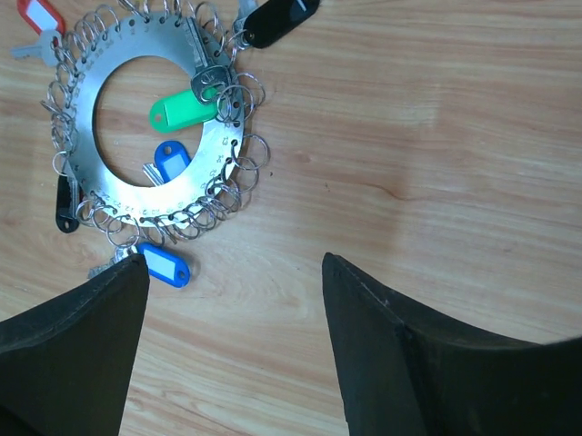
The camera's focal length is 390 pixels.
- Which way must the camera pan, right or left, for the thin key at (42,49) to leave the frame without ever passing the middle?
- Right.
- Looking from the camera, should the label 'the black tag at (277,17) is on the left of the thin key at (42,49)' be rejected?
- Yes.
